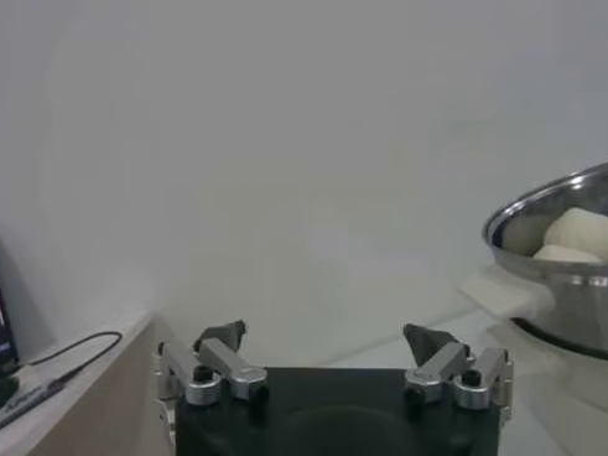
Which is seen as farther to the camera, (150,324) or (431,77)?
(150,324)

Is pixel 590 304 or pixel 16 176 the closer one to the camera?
pixel 590 304

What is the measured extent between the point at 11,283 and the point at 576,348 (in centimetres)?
82.6

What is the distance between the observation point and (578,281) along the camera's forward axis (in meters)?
0.281

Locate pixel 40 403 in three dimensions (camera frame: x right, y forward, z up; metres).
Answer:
(-0.298, 0.460, -0.198)

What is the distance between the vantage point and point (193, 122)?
0.666 metres

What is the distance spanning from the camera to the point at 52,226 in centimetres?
69.7

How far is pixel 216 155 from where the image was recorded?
26.46 inches

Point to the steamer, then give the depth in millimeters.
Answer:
[606,285], 266 millimeters

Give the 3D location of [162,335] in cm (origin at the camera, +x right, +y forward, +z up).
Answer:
(-24.8, 71.7, -18.8)

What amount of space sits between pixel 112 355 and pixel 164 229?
0.221 m

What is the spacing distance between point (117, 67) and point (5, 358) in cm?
50.8

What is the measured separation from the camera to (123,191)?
26.97 inches

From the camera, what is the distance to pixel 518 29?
0.623 m

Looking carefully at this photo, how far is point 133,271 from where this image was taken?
2.307ft

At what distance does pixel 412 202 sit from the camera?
2.211 feet

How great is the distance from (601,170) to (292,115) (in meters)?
0.427

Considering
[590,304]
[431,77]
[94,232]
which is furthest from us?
[94,232]
